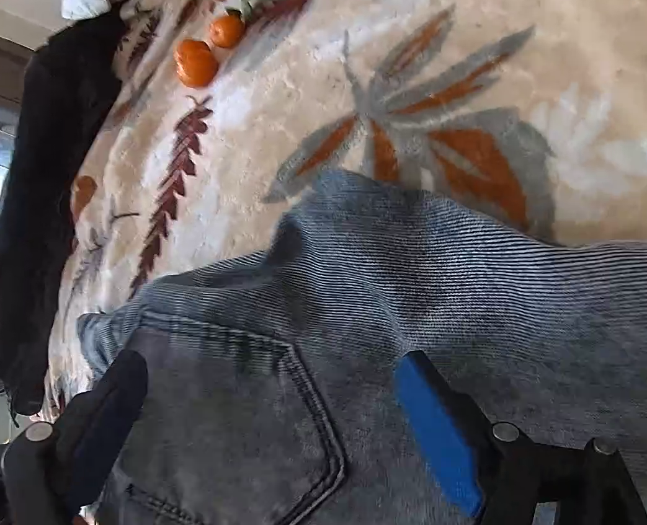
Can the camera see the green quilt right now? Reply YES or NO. NO
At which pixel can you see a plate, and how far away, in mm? can't see any plate
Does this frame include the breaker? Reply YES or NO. NO
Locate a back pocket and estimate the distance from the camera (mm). <238, 439>, 155 millimeters
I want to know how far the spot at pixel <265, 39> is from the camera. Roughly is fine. 271 millimeters
